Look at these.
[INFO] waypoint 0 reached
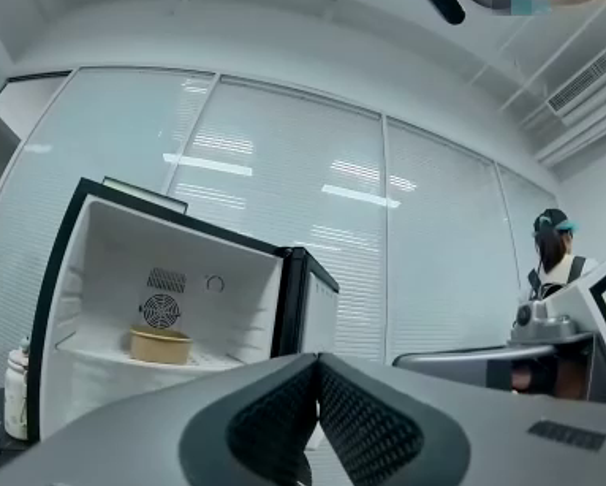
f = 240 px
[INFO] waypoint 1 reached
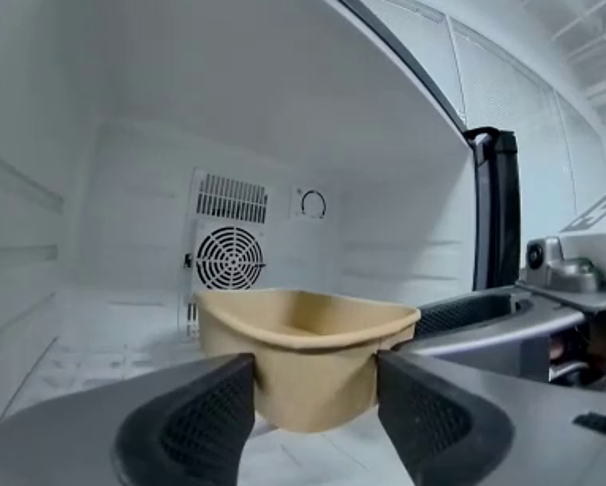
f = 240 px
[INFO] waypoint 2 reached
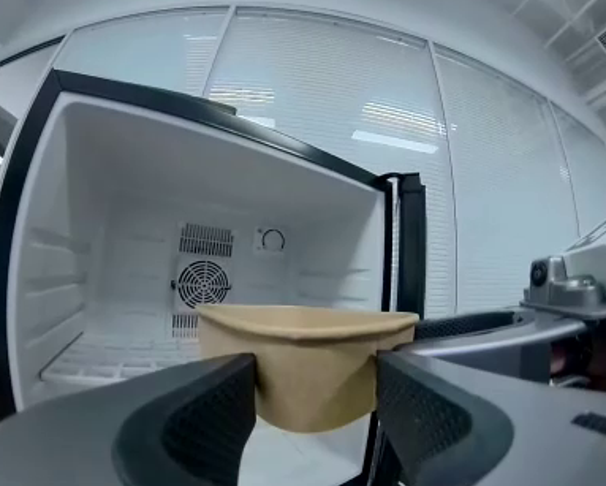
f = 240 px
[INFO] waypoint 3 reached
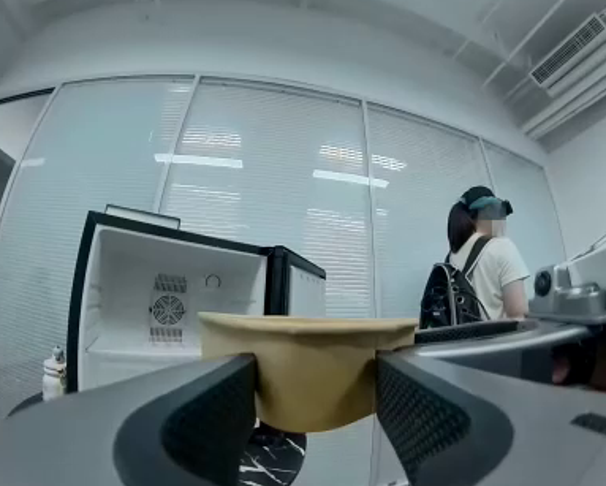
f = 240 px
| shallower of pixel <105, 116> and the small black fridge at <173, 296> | small black fridge at <173, 296> |
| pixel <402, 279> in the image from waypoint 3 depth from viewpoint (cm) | 120.8 |
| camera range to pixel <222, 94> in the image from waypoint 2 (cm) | 86.0 |
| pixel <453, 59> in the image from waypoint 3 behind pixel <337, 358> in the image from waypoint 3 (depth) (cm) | 175.7 |
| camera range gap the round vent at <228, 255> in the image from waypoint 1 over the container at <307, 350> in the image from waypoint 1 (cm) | 18.6 |
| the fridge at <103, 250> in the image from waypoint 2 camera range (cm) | 29.9 |
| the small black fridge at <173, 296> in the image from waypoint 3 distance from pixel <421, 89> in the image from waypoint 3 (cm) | 220.0 |
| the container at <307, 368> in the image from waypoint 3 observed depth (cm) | 8.4 |
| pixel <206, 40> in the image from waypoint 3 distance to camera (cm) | 136.1 |
